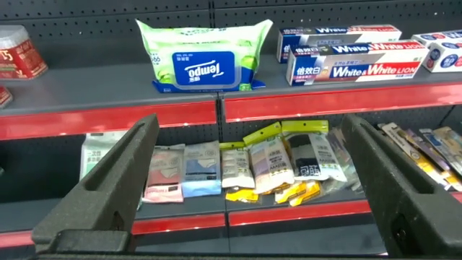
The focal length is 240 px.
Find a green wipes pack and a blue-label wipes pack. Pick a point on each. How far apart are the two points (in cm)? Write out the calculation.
Green wipes pack: pixel (204, 58), depth ~ 36.9 cm
Blue-label wipes pack: pixel (355, 62), depth ~ 39.7 cm
Difference in the image plane ~ 25.0 cm
Depth difference = 39.7 - 36.9 = 2.8 cm
Total distance = sqrt(difference in the image plane**2 + depth difference**2) = sqrt(25.0**2 + 2.8**2) = 25.2 cm
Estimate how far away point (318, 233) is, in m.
0.998
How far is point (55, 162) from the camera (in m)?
0.843
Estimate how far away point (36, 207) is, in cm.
72.9
